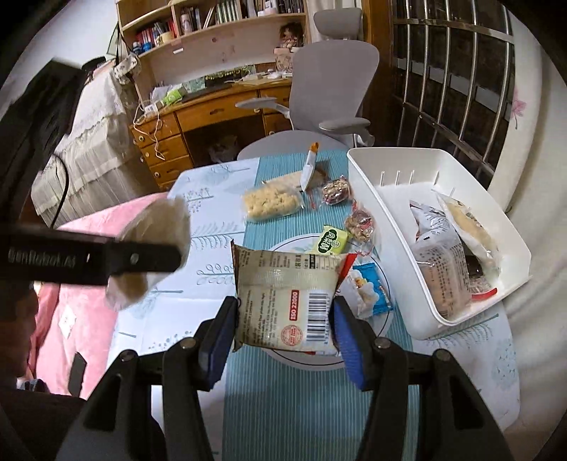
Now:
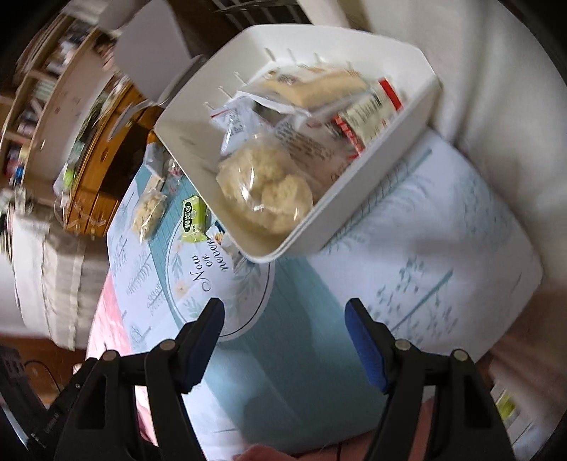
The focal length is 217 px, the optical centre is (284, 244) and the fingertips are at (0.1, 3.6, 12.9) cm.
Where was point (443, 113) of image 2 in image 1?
[517, 297]
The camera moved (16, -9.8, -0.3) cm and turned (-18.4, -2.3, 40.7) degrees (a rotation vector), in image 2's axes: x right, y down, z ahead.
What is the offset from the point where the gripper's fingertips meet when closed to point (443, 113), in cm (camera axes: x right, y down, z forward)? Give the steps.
In image 1: (517, 297)
Lens distortion: too large to triangulate
Depth: about 14.3 cm
Right of the camera: about 16.1 cm
Down from the camera: about -13.2 cm
From the fingertips = (right, down, depth) - fingertips = (16.1, -13.2, 14.3) - (0.1, 3.6, 12.9) = (16.0, -16.8, 1.4) cm
Between the fingers? no
